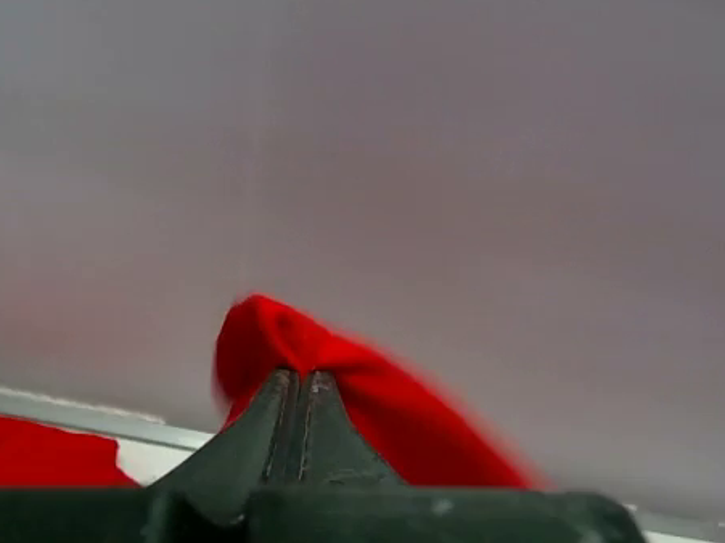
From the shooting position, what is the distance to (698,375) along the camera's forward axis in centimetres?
55.5

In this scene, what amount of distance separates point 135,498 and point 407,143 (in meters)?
0.396

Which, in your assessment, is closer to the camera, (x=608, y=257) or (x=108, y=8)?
(x=108, y=8)

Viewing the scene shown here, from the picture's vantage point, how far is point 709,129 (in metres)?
0.396

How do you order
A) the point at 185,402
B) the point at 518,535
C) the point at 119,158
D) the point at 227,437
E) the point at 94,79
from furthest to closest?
the point at 185,402, the point at 119,158, the point at 94,79, the point at 227,437, the point at 518,535

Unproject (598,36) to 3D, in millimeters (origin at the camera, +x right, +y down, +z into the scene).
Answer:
(130, -129, 362)

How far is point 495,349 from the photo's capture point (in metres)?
0.556

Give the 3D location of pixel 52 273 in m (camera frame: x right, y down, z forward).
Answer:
(-0.270, 0.002, 0.534)

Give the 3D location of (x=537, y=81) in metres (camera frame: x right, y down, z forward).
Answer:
(0.103, -0.111, 0.384)

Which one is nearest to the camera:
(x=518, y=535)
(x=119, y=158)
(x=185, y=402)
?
(x=518, y=535)

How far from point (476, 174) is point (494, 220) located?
0.043 m

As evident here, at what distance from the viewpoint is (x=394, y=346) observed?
1.851ft

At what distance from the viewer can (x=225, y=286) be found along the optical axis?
20.80 inches

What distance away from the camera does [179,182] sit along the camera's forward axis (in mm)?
455

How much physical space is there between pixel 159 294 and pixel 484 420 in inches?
13.36

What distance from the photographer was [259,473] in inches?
3.26

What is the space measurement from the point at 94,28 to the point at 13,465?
415 mm

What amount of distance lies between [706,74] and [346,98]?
0.206 m

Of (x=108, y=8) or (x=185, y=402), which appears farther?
(x=185, y=402)

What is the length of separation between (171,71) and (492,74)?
0.643 feet

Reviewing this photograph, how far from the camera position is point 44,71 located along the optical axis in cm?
40.0

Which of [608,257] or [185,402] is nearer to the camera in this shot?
[608,257]

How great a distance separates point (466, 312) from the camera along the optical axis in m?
0.525
